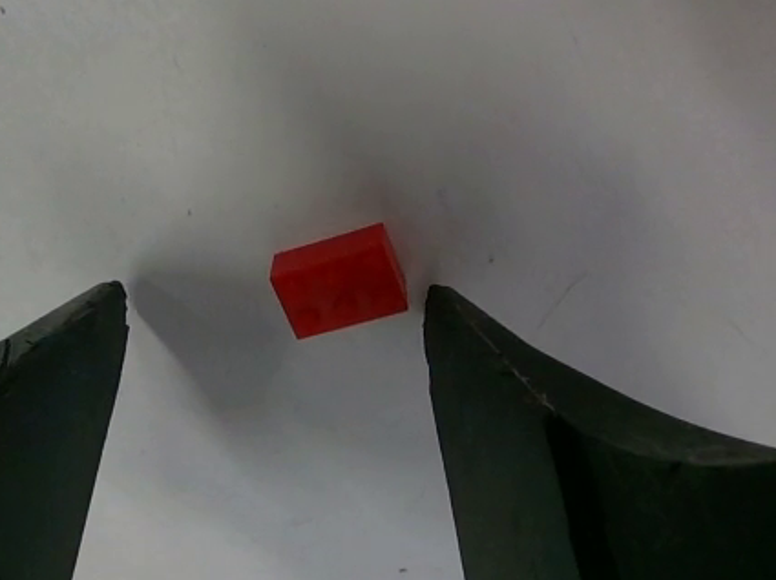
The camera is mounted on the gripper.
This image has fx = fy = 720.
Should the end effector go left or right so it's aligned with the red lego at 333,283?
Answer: Right
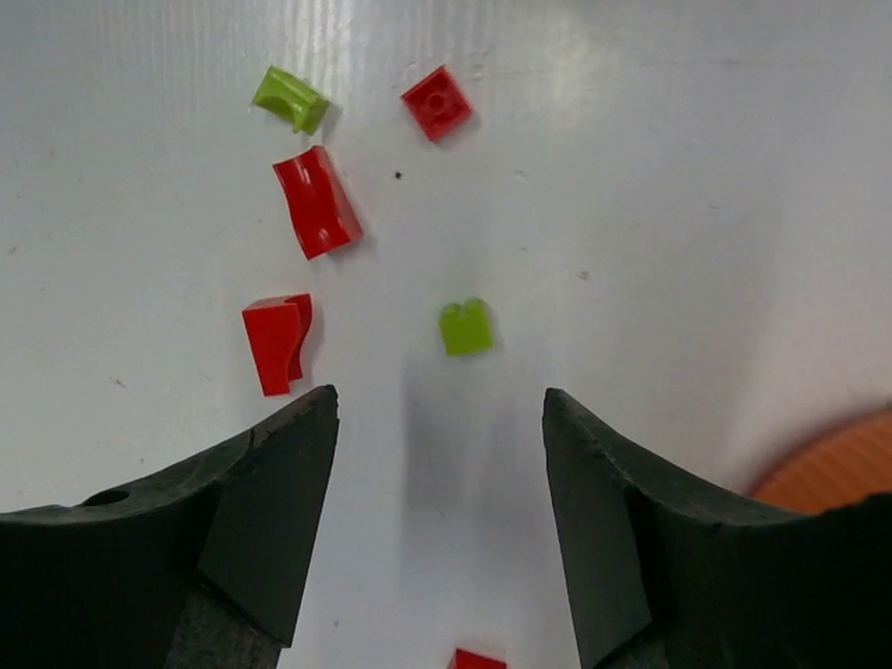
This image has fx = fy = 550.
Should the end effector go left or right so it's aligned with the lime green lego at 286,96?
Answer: Left
